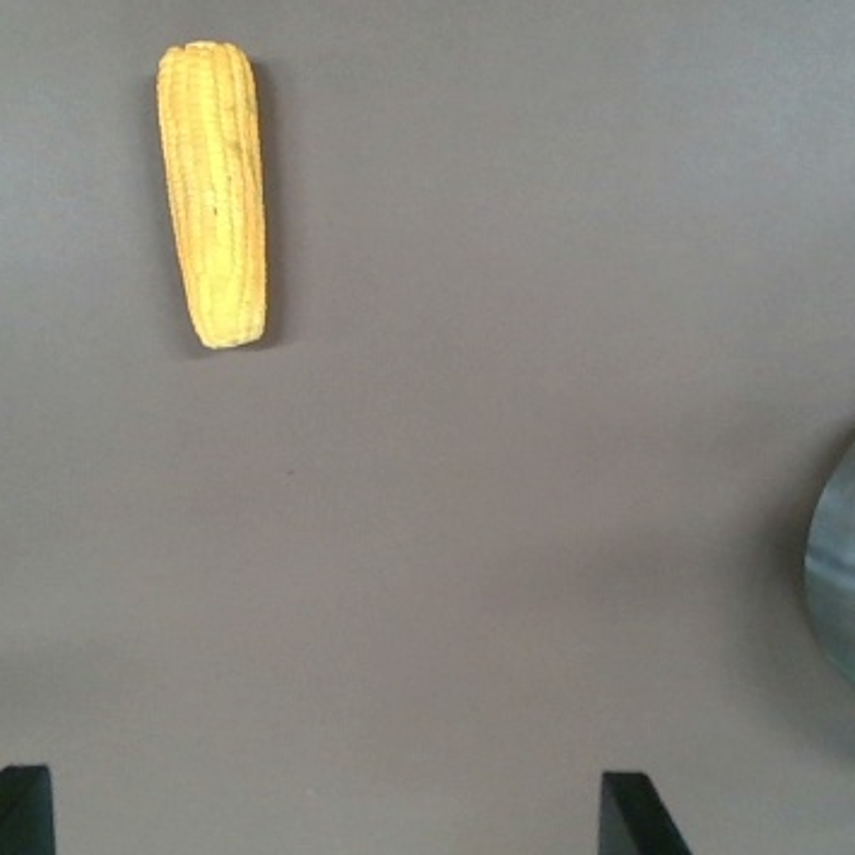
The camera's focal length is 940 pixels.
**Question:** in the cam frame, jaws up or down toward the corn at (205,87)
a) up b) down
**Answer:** a

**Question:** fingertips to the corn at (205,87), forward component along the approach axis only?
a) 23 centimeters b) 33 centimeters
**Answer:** b

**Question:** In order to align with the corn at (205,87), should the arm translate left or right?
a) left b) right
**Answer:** a

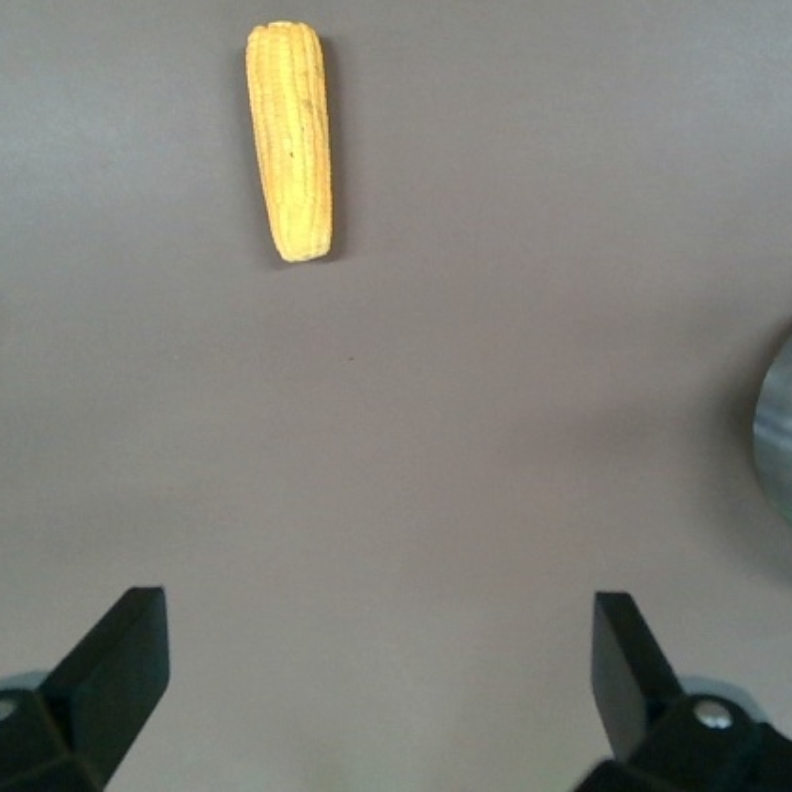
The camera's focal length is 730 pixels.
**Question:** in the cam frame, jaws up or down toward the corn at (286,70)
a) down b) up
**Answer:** b

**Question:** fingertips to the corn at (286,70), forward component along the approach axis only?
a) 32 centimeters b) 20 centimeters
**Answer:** a

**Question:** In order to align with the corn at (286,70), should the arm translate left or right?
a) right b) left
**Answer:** b

